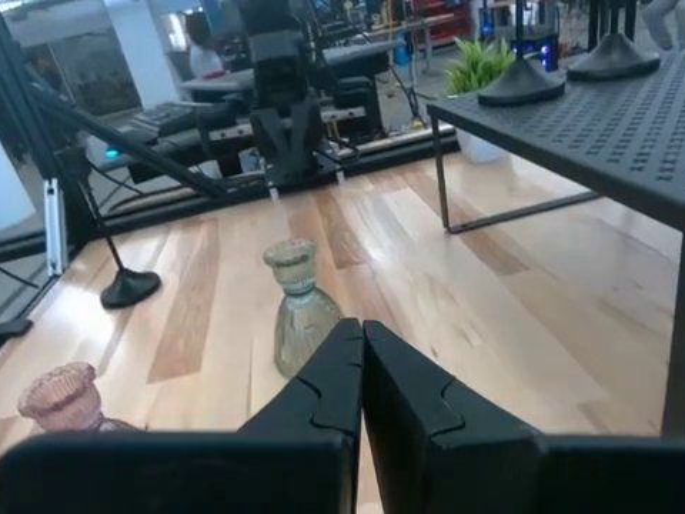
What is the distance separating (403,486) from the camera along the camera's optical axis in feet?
0.229

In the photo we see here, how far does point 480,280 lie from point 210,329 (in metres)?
0.244

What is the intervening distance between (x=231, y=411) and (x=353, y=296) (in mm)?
155

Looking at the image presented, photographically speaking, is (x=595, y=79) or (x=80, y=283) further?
(x=80, y=283)

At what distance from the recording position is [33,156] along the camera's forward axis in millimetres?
635

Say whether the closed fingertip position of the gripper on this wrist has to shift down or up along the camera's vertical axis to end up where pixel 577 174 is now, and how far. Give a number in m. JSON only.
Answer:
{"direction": "up", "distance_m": 0.062}

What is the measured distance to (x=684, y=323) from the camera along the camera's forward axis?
0.197 m

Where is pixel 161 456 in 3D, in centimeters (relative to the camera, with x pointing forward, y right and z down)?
(3.4, -1.4, 1.5)

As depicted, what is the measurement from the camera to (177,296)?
48.8cm

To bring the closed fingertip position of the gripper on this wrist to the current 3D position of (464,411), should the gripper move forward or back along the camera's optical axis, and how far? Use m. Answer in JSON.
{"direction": "back", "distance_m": 0.046}

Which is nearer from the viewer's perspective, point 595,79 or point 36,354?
point 595,79

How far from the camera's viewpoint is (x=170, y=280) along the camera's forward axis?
52.4cm

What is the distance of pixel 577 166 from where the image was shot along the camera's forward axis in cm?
24.6

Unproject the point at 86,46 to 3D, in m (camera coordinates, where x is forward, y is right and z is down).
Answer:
(3.411, -1.955, -1.606)

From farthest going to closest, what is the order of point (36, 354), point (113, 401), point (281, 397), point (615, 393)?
point (36, 354) > point (113, 401) > point (615, 393) > point (281, 397)

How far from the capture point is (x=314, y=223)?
0.593 metres

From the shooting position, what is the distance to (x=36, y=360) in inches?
16.64

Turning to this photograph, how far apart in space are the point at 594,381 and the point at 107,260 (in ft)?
1.897

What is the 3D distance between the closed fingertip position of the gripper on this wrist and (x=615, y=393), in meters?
0.233

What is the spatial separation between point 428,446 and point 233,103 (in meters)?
0.495

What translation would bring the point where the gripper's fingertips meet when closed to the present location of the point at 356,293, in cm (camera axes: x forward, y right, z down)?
(31.6, 0.7, 1.4)

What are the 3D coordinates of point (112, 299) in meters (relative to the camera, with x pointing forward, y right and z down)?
(0.491, -0.252, 0.046)

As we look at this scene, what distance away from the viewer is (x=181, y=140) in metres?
0.952

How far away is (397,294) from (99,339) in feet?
0.949

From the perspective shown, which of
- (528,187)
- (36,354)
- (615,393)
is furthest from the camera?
(528,187)

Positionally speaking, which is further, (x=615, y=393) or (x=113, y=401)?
(x=113, y=401)
